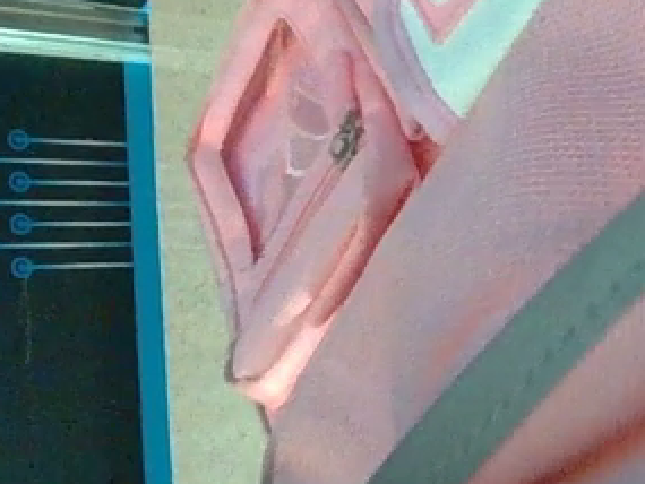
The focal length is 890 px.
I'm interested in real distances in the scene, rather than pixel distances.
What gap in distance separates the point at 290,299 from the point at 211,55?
1.234 ft

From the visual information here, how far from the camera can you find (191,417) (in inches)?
25.99

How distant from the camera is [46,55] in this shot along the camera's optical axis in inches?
30.50

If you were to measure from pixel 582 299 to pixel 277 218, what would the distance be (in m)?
0.22

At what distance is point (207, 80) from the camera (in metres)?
0.63

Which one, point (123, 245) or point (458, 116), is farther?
point (123, 245)

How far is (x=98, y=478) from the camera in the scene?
758 millimetres

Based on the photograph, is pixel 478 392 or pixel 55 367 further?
pixel 55 367

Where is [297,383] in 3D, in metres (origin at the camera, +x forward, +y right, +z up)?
(0.275, -0.008, -0.044)

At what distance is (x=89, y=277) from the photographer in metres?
0.78

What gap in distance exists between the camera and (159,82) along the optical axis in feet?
2.35

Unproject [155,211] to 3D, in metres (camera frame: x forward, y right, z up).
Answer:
(0.764, -0.144, 0.027)

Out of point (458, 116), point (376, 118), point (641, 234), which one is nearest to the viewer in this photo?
point (641, 234)

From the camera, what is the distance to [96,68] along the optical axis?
0.80 metres

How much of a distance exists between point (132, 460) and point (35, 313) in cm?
15.3

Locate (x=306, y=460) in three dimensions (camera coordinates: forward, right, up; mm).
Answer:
(251, -5, -61)

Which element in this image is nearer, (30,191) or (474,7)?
(474,7)

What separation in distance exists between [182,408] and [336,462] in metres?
0.45

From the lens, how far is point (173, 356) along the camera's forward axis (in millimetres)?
690

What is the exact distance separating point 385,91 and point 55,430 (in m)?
0.57

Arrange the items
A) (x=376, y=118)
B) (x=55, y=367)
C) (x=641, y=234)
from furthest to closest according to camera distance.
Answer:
(x=55, y=367) > (x=376, y=118) > (x=641, y=234)

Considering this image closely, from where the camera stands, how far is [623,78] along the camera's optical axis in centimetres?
17.1

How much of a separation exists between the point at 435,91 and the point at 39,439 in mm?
596
